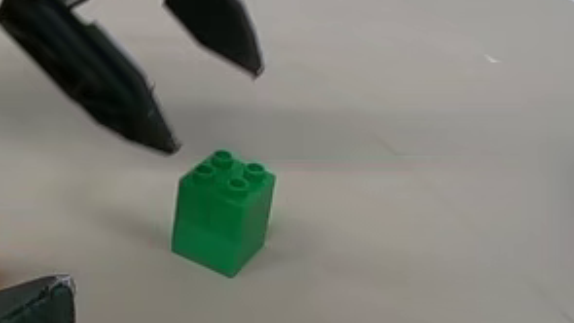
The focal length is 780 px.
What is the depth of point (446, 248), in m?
0.355
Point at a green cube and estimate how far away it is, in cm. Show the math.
Location: (224, 213)
Edges: (211, 270), (232, 155)
Size in pixels = √((232 − 211)² + (270 − 155)²) = 117 px
True size ≈ 4.6 cm
Distance = focal length × true size / size in pixels = 780 × 4.6 / 117 = 30.7 cm
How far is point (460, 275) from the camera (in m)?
0.338
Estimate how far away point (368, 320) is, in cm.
30.2
